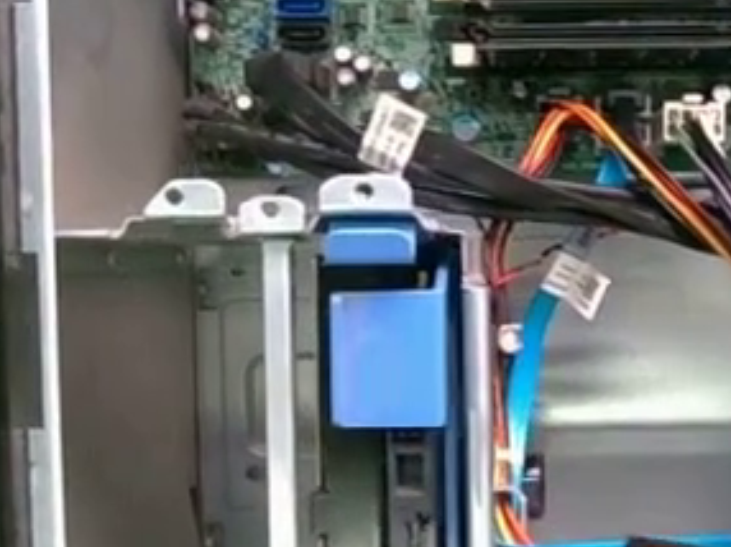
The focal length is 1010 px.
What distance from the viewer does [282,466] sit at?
0.20 meters

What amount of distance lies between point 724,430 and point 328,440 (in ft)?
0.62

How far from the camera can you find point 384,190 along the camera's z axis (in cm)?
19.1

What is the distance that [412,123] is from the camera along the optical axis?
0.26m

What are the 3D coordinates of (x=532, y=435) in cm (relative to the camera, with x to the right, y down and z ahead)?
(5.8, 5.6, 34.5)

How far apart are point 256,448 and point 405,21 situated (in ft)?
0.50

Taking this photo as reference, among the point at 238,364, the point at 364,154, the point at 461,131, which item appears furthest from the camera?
the point at 238,364

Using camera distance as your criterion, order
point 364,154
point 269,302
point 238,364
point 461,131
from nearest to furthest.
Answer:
point 269,302 < point 364,154 < point 461,131 < point 238,364

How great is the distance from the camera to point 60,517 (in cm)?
19.3

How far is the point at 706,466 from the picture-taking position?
33.6cm

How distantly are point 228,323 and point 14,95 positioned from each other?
0.570 feet

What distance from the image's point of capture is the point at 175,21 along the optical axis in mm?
334

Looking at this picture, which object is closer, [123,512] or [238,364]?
[123,512]

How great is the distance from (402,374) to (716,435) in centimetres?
18.6

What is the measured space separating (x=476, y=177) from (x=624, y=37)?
9.0 cm

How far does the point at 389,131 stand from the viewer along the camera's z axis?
262mm

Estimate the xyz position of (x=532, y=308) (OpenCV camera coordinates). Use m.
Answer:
(0.049, 0.010, 0.292)

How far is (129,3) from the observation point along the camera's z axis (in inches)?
11.72

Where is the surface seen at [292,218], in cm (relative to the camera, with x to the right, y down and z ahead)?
(-1.3, -1.0, 19.4)

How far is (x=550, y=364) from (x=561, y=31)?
0.365 feet

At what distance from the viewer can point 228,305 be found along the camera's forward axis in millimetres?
358

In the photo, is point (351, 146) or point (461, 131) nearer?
point (351, 146)
